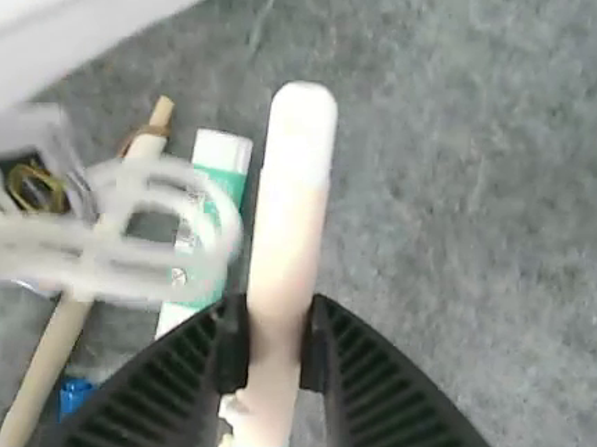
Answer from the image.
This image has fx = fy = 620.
the pen at x=288, y=198 ↔ pixel x=240, y=172 distance	9.8 cm
closest to lens, pixel x=105, y=442 or the pen at x=288, y=198	pixel x=105, y=442
point-to-point distance pixel x=56, y=330–pixel x=335, y=71	13.6 cm
Distance (pixel x=437, y=191, pixel x=528, y=234)	3.6 cm
distance from camera to pixel x=335, y=71	22.5 cm
pixel x=56, y=330 camera depth	22.4 cm
pixel x=528, y=234 camera range	22.1 cm
